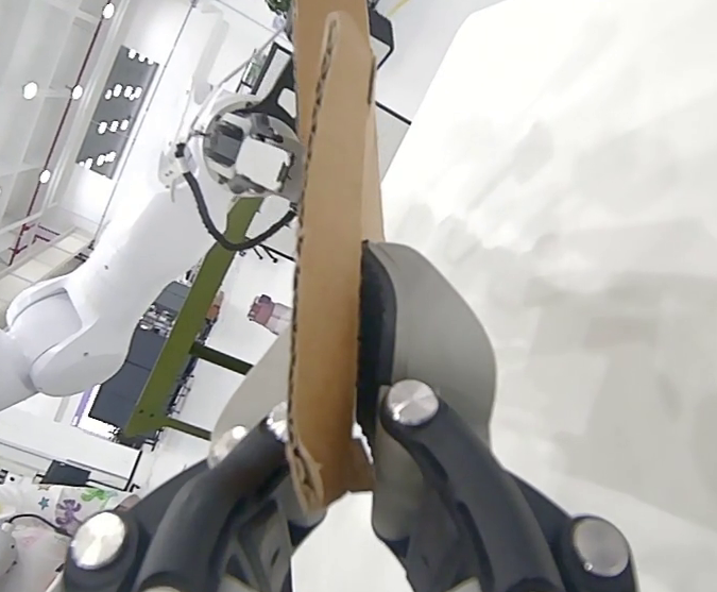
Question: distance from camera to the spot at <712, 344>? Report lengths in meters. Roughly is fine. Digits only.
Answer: 0.18

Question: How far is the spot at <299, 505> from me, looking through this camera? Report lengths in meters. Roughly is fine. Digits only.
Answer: 0.09

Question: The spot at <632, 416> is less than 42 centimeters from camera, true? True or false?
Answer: true

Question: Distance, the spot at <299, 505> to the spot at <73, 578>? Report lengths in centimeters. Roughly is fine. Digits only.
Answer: 3

